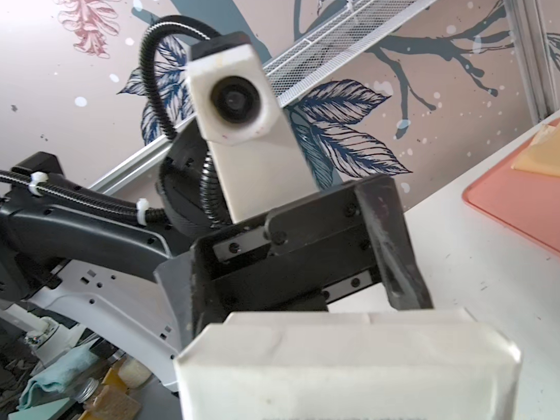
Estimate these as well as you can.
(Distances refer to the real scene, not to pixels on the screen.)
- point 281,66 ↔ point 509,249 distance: 0.465m
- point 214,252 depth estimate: 0.197m
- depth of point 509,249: 0.470m
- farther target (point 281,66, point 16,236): point 281,66
